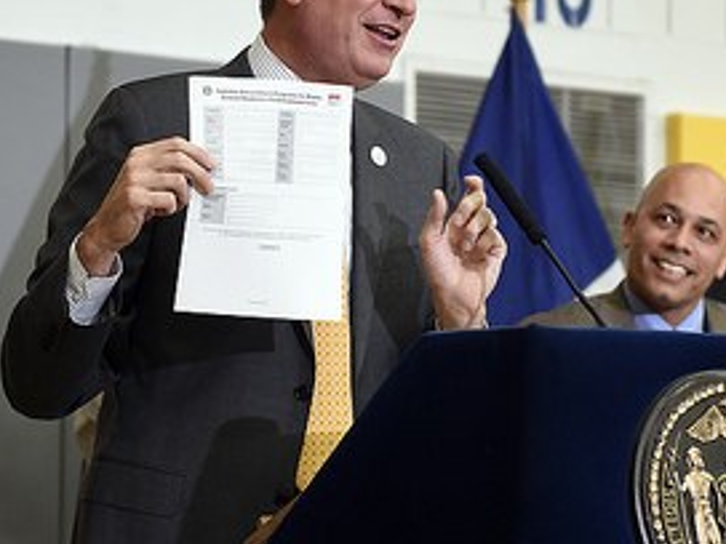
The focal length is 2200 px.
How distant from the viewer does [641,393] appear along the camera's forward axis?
1.97 meters

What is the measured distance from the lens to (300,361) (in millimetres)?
2532

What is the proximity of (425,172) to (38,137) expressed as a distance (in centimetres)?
286

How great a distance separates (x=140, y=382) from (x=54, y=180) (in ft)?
9.91

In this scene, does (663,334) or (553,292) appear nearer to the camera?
(663,334)

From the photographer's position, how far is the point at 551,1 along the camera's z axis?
248 inches

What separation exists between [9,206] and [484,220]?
10.2ft

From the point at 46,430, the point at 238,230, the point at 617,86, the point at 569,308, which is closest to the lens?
the point at 238,230

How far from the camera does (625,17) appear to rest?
645 cm

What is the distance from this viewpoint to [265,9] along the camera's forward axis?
108 inches

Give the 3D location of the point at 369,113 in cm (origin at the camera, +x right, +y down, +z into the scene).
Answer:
(1, -20, 272)

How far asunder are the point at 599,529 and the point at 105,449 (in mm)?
784

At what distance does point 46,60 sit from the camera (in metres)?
5.48

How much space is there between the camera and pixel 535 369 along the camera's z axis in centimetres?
191

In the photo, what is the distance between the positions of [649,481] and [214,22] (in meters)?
3.97

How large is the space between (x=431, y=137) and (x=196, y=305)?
0.54 m

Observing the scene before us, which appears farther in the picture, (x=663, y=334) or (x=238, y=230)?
(x=238, y=230)

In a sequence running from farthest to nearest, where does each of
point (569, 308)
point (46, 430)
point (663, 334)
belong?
point (46, 430) > point (569, 308) > point (663, 334)

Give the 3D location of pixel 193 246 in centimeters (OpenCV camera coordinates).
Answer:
(-18, -3, 238)

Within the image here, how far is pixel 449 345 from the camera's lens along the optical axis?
1983 mm

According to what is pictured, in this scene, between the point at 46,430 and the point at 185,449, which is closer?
the point at 185,449

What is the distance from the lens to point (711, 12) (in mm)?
6592

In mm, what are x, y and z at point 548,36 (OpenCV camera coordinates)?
(531, -676, 6298)
